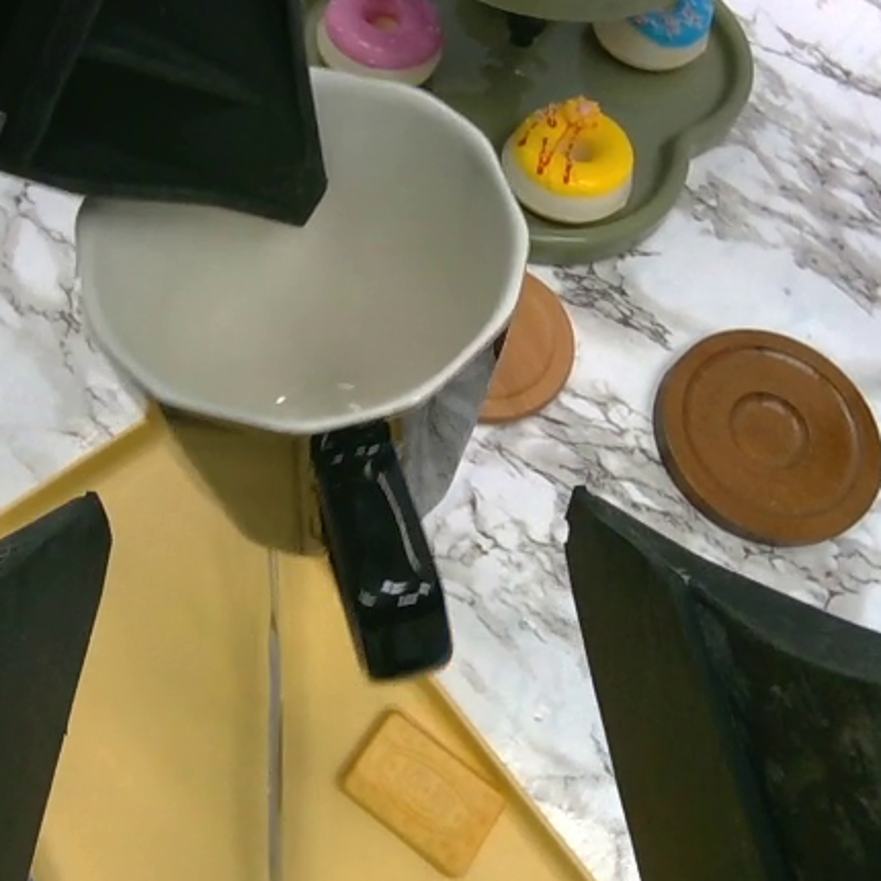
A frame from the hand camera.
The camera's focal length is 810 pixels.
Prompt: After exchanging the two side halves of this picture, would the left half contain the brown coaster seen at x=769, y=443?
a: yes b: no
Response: a

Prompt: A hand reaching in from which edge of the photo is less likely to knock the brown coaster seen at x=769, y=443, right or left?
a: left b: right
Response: a

